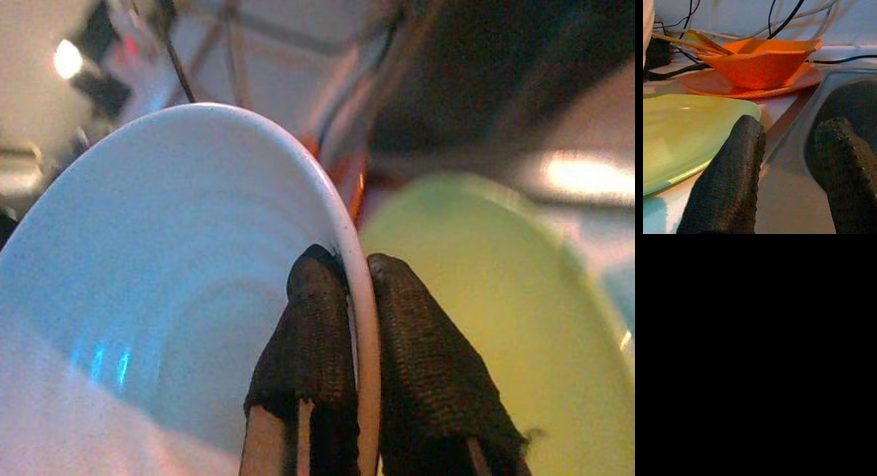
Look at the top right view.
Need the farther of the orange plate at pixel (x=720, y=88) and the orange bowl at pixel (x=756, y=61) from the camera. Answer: the orange plate
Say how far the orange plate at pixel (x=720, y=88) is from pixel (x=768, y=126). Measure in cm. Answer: 15.6 cm
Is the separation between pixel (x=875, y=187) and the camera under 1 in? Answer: no
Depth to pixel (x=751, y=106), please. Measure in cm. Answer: 26.2 cm
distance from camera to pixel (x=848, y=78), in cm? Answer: 40.3 cm
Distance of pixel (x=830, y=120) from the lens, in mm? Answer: 94 mm
